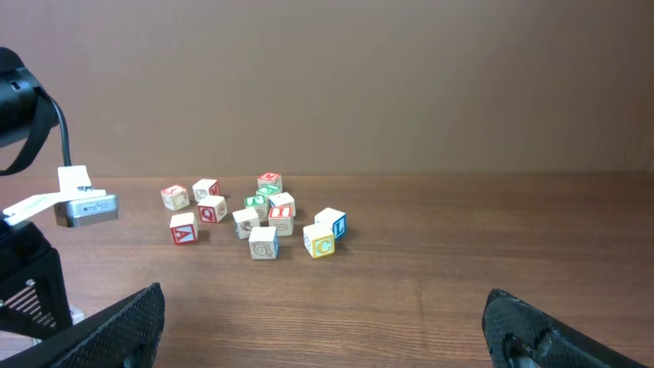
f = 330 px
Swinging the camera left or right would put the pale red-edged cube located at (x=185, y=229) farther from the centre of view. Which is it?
right
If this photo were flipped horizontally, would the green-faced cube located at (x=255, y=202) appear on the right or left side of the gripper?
right
